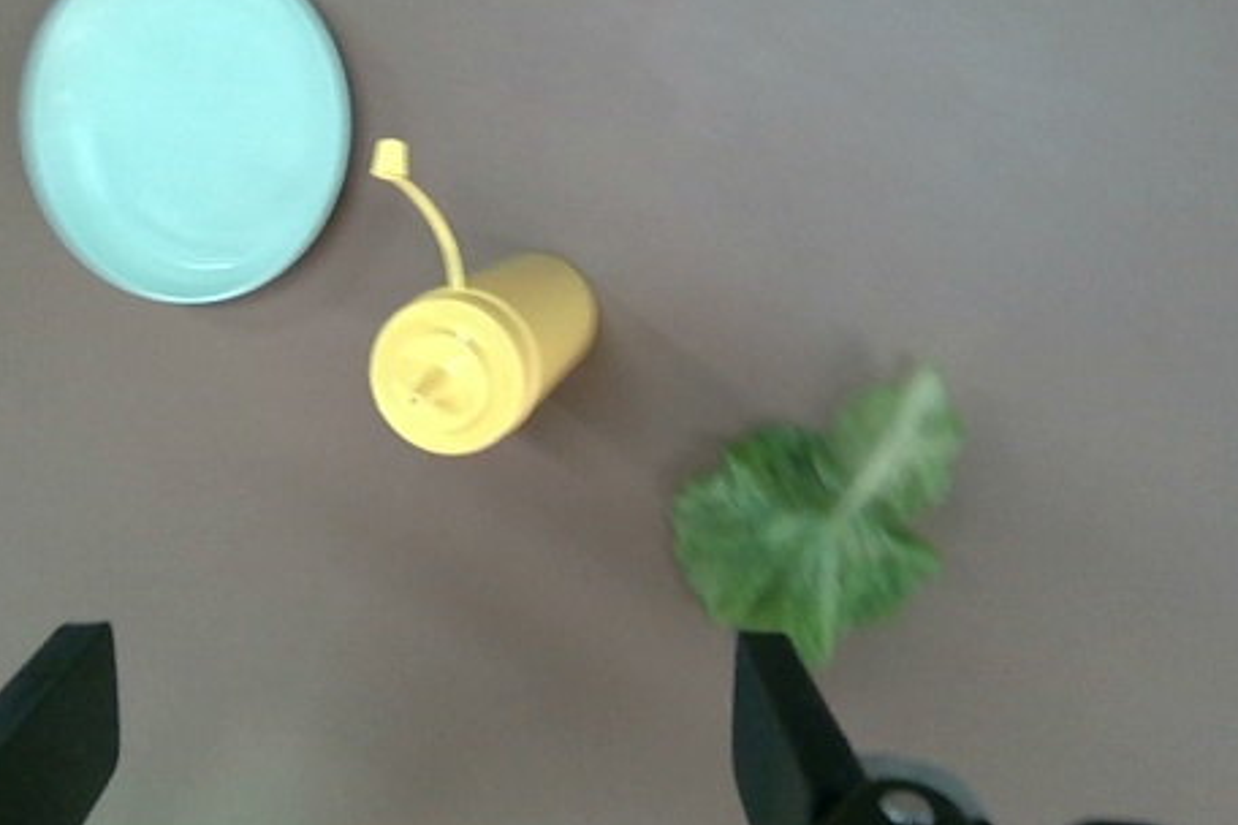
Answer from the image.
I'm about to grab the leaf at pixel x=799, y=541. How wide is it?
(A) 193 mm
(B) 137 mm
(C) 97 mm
B
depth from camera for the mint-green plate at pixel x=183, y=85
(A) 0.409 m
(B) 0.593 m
B
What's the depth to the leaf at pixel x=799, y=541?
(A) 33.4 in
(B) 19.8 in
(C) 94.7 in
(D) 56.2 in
B
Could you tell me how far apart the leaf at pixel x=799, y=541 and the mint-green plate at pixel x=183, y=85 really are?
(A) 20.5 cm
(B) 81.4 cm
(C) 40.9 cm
C
